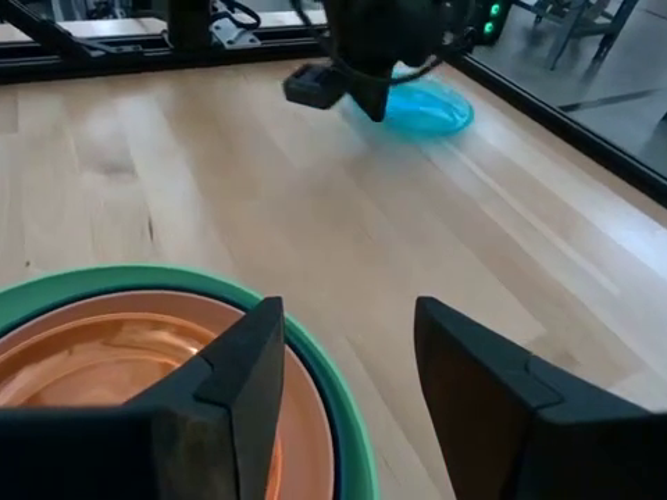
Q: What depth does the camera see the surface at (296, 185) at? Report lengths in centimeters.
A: ~42.0 cm
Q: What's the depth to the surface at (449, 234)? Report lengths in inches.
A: ~15.7 in
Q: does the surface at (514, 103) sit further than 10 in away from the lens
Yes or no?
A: yes
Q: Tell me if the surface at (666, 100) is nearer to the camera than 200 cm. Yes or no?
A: no
